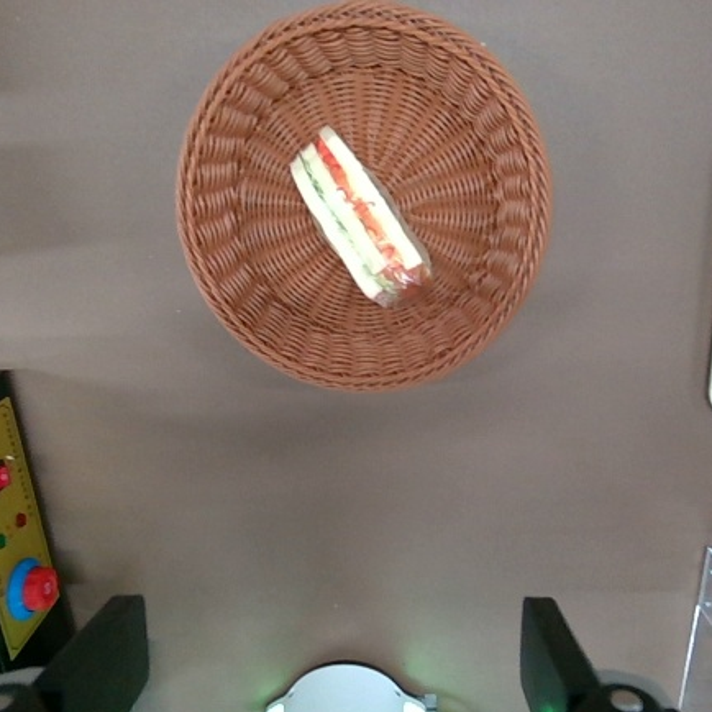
Would the basket seen at 235,246 sit on the left once the photo is rotated through 180 degrees? no
Looking at a transparency of this image from the side where it reads correctly, is the basket seen at 235,246 to the left or right? left
